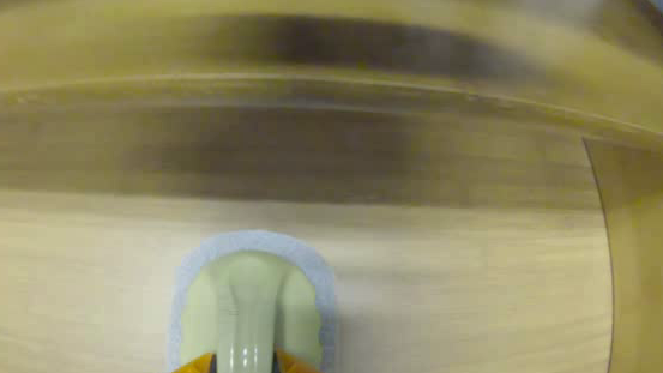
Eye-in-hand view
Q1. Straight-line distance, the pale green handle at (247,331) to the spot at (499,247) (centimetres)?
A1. 16 centimetres

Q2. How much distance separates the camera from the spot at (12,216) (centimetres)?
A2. 17 centimetres

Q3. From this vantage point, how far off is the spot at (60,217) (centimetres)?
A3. 18 centimetres

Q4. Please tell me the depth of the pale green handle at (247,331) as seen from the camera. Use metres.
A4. 0.13 metres

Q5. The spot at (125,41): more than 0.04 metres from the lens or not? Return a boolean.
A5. true

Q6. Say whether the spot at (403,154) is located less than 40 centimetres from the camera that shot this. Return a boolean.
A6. true

